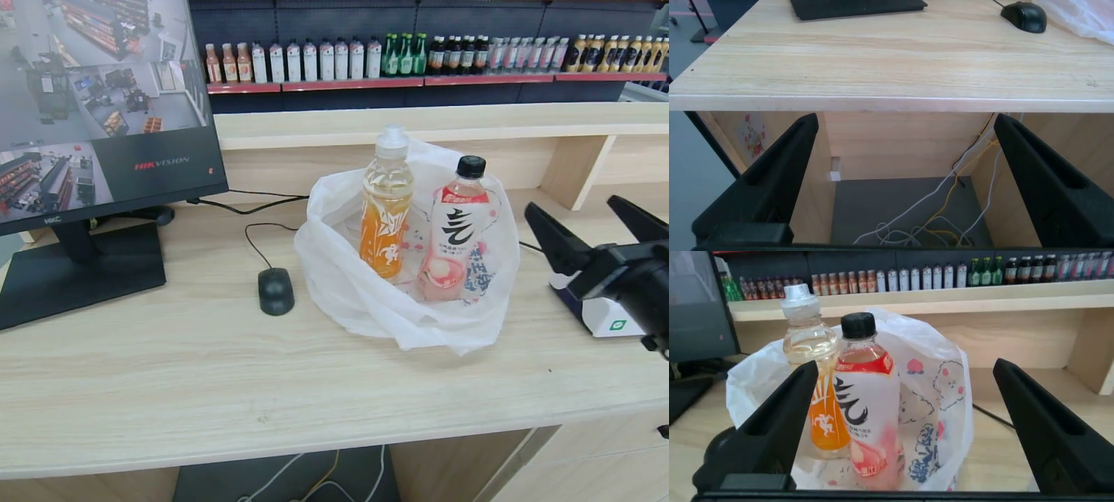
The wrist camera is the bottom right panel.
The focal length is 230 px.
distance the surface at (1057, 378) to the white plastic shopping bag located at (948, 390)	11.9 inches
depth excess of the white plastic shopping bag located at (948, 390) over the pink-and-white bottle located at (867, 411)	4.2 inches
line length the surface at (940, 344) to the pink-and-white bottle located at (867, 411)	6.5 inches
